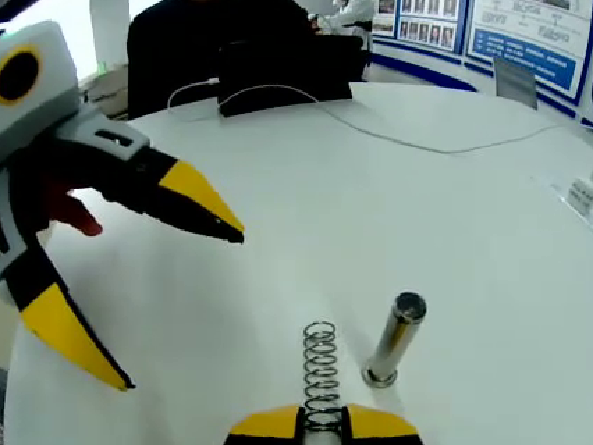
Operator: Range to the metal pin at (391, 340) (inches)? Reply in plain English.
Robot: Its depth is about 3.7 in.
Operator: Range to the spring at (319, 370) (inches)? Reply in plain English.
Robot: Its depth is about 5.0 in.
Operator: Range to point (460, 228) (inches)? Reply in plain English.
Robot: Its depth is about 8.1 in.
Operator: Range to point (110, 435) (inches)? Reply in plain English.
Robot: Its depth is about 3.8 in.
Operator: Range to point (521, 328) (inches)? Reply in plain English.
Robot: Its depth is about 5.2 in.
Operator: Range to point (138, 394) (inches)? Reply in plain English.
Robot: Its depth is about 4.6 in.
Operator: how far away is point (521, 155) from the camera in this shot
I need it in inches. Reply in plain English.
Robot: It's about 13.4 in away.
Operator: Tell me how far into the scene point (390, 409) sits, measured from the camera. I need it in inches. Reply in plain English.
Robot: The camera is 4.2 in from point (390, 409).
